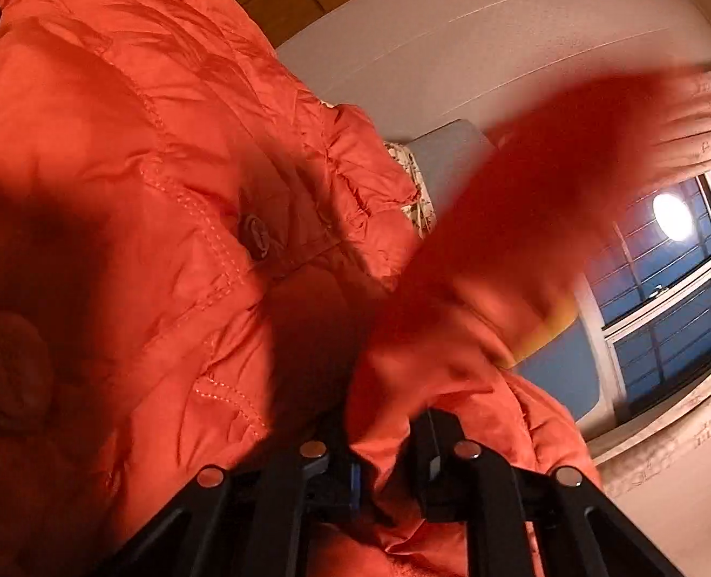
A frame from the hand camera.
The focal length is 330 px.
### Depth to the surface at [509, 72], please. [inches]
40.7

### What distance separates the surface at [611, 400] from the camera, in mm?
1138

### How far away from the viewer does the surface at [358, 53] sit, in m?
1.204

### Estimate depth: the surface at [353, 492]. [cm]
6.3

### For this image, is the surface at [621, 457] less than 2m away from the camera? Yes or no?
yes

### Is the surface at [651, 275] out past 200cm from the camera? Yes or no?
no

